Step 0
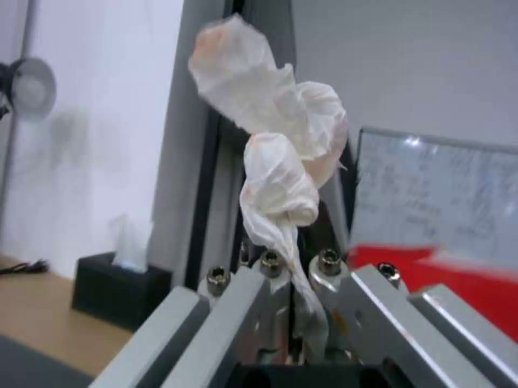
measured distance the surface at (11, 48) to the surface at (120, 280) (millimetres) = 712
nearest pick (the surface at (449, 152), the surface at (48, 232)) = surface at (48, 232)
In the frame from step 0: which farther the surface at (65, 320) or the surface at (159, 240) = surface at (159, 240)
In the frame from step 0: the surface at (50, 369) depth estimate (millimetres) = 450
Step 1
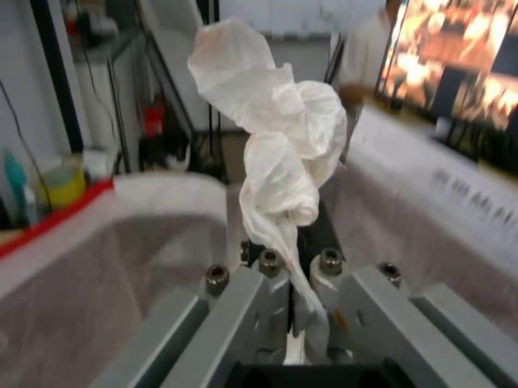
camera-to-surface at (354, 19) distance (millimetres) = 2498
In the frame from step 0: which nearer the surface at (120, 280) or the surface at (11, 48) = surface at (120, 280)
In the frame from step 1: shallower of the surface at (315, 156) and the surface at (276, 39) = surface at (315, 156)
